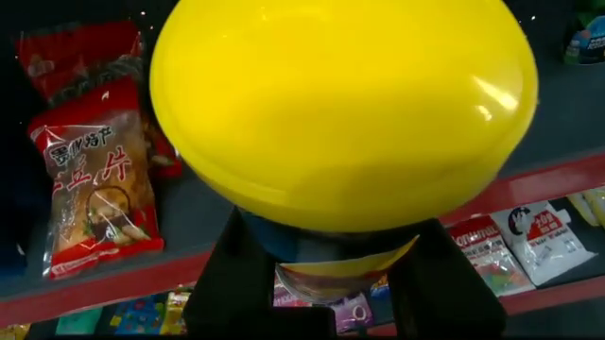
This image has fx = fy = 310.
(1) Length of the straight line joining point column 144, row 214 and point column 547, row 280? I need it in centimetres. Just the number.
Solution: 75.8
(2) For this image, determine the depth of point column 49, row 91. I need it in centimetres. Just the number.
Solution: 48.2
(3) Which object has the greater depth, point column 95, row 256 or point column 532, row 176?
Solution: point column 95, row 256
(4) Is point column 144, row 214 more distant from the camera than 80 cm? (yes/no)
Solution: no
